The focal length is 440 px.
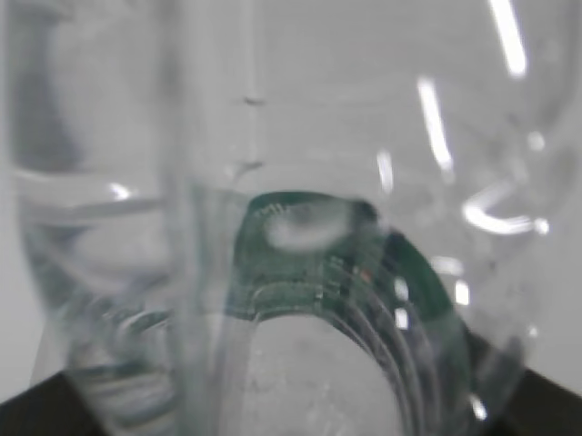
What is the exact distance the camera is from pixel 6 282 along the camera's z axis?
32.0cm

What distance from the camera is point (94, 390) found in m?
0.072

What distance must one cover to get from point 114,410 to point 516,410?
62 millimetres

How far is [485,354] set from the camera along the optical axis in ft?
0.275

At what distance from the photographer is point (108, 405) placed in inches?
2.80

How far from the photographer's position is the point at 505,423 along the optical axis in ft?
0.203

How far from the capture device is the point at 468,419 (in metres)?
0.074

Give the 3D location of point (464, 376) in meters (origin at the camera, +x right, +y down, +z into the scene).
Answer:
(0.029, 0.030, 0.077)

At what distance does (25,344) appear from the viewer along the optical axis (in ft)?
1.137

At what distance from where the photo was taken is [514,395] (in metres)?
0.069

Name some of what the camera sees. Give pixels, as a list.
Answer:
- bottle (299, 181)

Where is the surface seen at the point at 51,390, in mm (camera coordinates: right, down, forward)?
(-38, 30, 71)

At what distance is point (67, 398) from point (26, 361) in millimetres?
342
